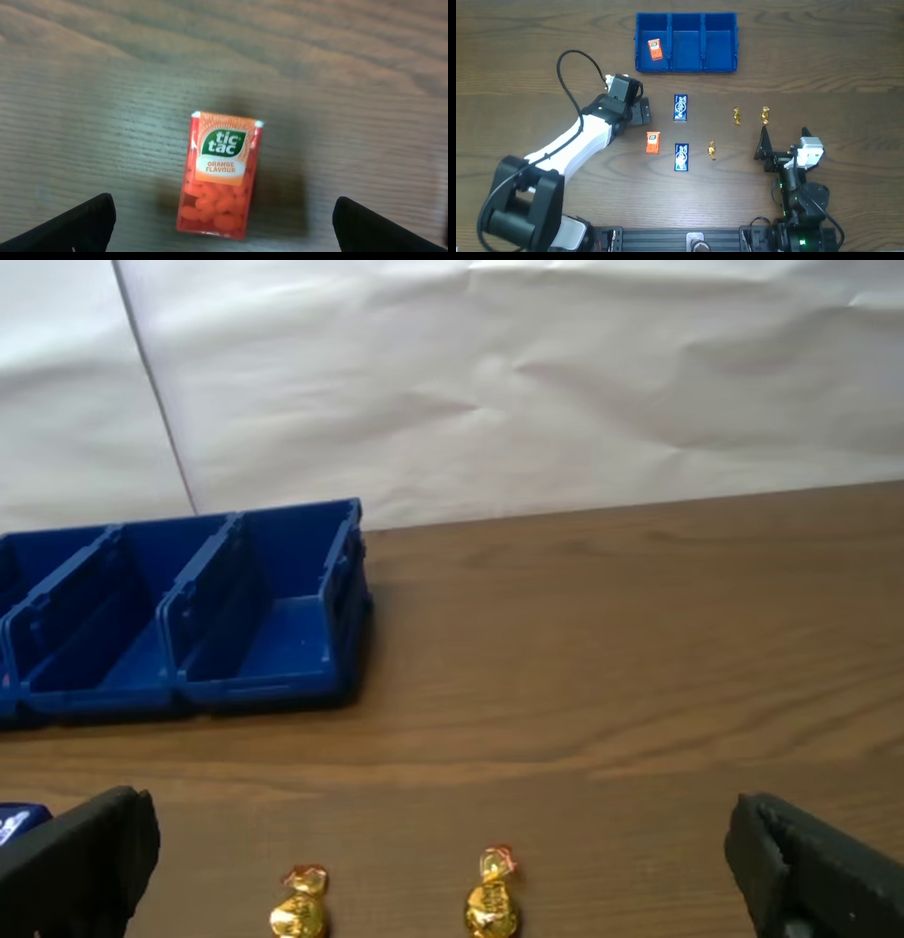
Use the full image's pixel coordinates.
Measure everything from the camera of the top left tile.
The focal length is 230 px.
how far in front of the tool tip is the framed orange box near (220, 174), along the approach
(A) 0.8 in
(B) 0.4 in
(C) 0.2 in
A
